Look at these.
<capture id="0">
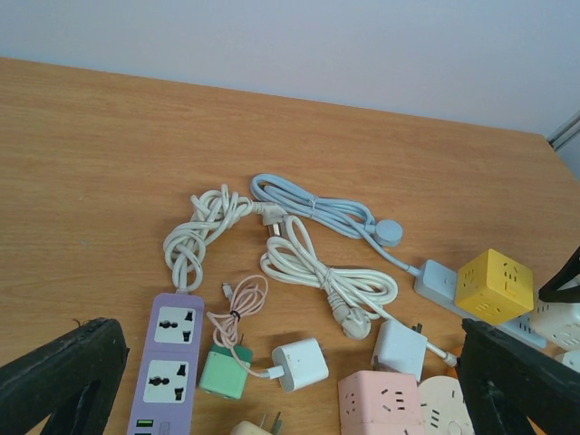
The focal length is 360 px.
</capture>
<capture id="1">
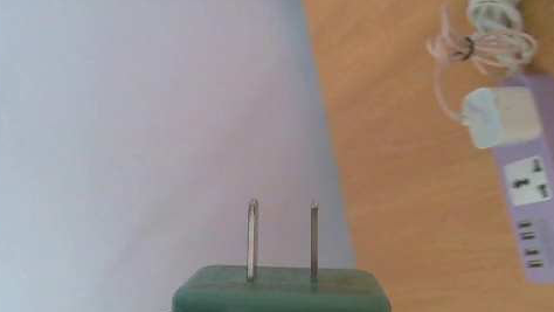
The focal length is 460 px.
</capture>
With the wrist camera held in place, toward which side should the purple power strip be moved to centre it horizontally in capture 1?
Left

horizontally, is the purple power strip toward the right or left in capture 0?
Left

